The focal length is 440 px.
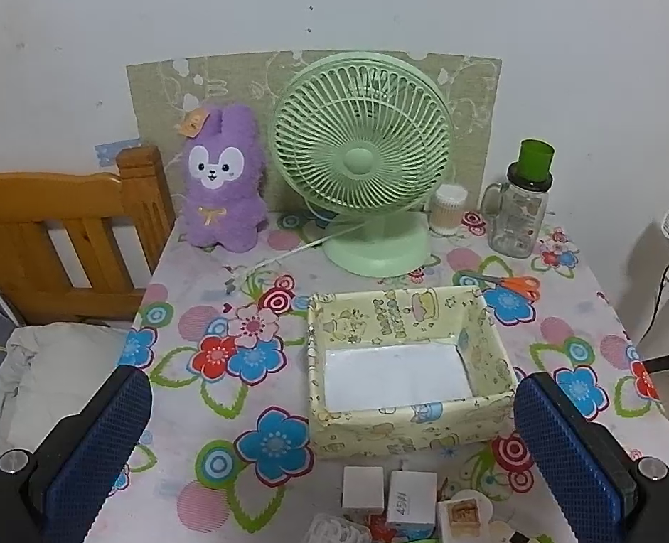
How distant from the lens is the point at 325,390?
1.597ft

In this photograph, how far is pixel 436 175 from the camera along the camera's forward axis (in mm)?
503

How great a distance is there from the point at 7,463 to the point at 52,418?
57.8 centimetres

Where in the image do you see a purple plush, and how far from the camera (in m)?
(222, 180), 0.624 m

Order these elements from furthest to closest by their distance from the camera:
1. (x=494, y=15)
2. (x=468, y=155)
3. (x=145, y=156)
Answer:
(x=468, y=155), (x=145, y=156), (x=494, y=15)

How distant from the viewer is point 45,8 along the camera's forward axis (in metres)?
0.49

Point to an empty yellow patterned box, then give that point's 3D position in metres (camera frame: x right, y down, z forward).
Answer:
(410,433), at (0.071, 0.152, 0.388)

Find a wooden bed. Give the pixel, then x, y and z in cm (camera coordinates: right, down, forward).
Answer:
[26,230], at (-63.7, -7.5, 74.0)

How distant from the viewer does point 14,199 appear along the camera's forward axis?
0.68 m

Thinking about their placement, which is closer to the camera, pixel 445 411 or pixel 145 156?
pixel 445 411

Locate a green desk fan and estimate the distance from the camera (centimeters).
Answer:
(360, 163), 47.2 centimeters

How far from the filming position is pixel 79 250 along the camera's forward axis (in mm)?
779

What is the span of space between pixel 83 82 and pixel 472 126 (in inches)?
25.83

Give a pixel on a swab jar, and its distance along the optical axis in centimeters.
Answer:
(449, 209), 68.3 centimeters

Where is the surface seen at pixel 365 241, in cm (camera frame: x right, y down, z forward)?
(4.8, -4.6, 67.0)

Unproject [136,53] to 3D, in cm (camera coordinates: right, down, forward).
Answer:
(-30.8, -33.4, 56.8)

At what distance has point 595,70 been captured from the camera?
59.6 centimetres

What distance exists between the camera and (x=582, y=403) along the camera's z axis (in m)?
0.46

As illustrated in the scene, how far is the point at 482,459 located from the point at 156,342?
16.76 inches

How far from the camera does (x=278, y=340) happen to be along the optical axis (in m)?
0.55

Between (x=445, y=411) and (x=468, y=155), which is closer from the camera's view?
(x=445, y=411)

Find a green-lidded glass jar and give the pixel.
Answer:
(524, 209)

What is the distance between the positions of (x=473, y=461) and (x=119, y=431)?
0.42 meters
